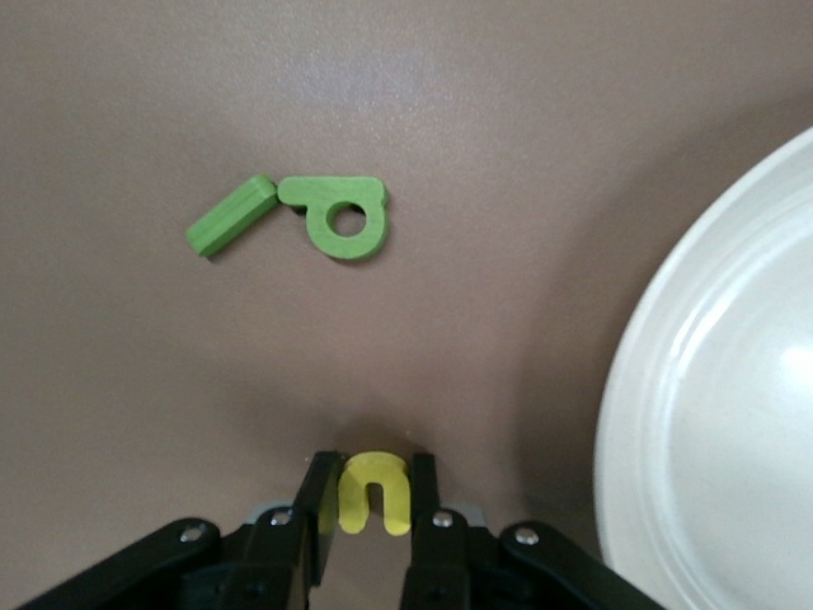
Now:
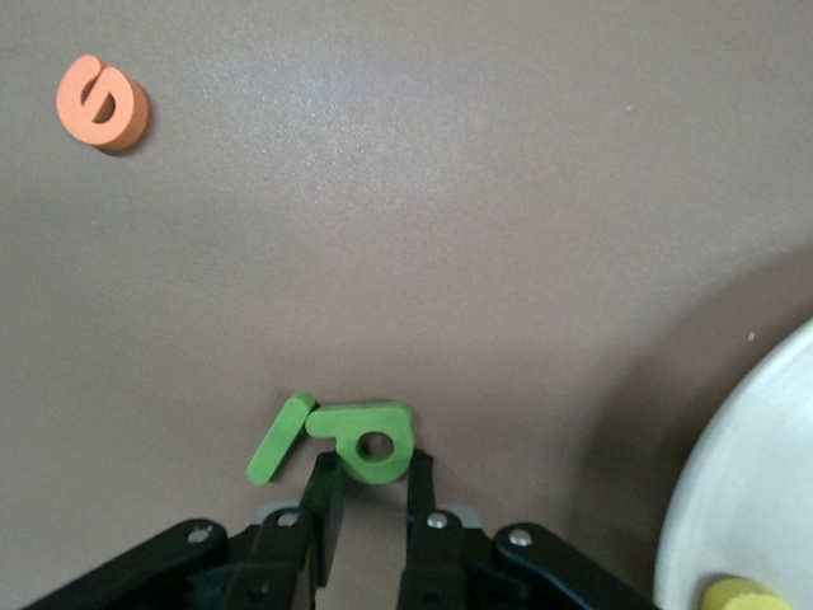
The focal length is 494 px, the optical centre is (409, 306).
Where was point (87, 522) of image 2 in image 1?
[34, 259]
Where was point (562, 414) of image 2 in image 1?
[542, 225]
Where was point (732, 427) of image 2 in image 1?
[714, 226]
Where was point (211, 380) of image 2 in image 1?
[192, 129]
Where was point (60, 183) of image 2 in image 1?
out of view
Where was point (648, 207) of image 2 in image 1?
[673, 26]
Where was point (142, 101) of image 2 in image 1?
out of view
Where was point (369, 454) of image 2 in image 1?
[338, 231]
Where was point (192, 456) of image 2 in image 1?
[157, 207]
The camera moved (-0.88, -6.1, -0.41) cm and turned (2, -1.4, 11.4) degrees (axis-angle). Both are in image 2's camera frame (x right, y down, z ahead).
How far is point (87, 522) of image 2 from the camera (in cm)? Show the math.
Match in image 1: (34, 259)
Lens distortion: small
Corrected for the turn = (34, 259) rotated by (-2, 1.4, -11.4) degrees = (53, 349)
Disparity in y = 349 − 522 = -173 px
Pixels from centre = 349 − 306 = 43 px
Depth = (focal length × move down − pixels from centre × move ahead) ÷ disparity = (494 × (-6.1) − 43 × (-0.41)) ÷ (-173) = (-3013.4 − (-17.63)) ÷ (-173) = -2995.77 ÷ (-173) = 17.3 cm
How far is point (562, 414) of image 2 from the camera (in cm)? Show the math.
Match in image 1: (542, 225)
Lens distortion: small
Corrected for the turn = (542, 225) rotated by (-2, 1.4, -11.4) degrees = (537, 216)
Disparity in y = 216 − 414 = -198 px
Pixels from centre = 216 − 306 = -90 px
Depth = (focal length × move down − pixels from centre × move ahead) ÷ disparity = (494 × (-6.1) − (-90) × (-0.41)) ÷ (-198) = (-3013.4 − 36.9) ÷ (-198) = -3050.3 ÷ (-198) = 15.4 cm
